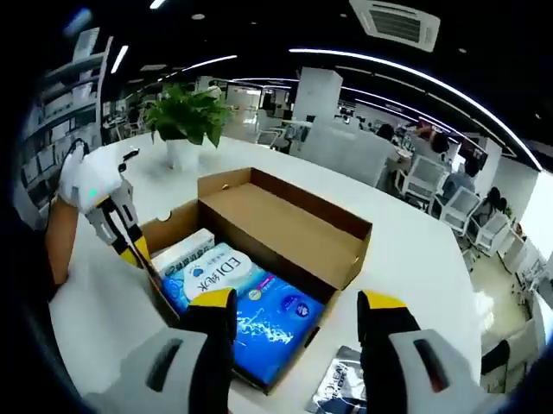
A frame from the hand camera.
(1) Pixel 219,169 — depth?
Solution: 27.3 in
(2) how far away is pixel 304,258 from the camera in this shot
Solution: 10.1 in
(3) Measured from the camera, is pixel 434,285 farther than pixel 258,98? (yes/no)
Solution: No
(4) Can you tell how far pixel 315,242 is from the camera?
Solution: 11.6 in
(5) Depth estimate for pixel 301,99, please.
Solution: 168.6 in
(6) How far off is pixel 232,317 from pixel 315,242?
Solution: 8.9 in
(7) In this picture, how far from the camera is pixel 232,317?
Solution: 3.2 in
